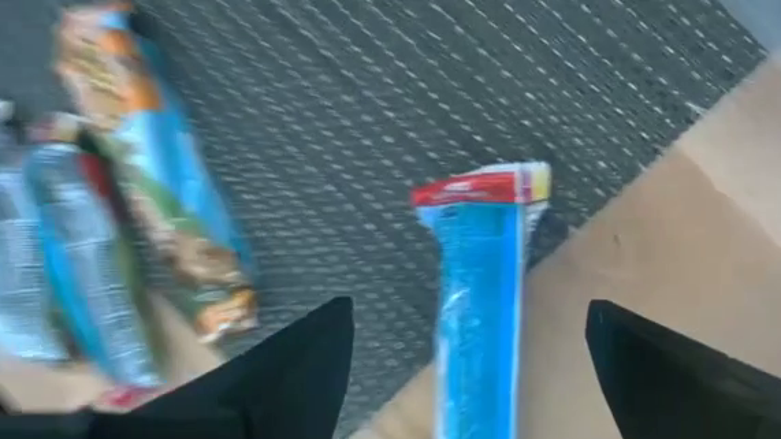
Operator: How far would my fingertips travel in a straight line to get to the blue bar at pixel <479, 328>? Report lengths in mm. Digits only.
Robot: 2
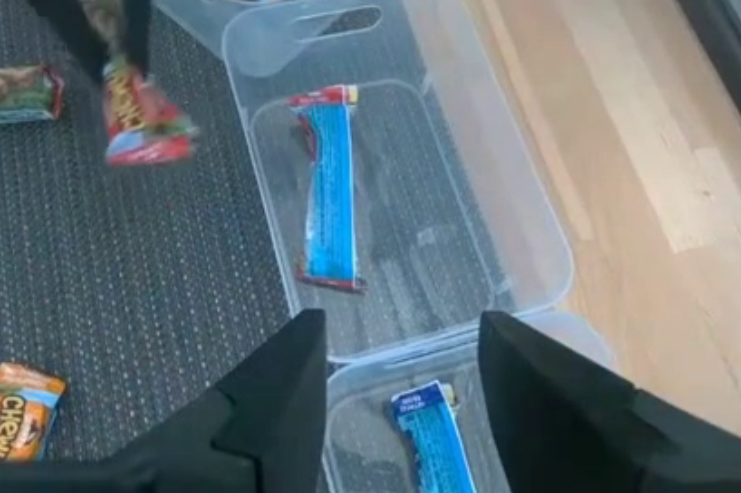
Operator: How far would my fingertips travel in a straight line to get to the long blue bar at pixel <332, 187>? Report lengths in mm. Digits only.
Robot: 247
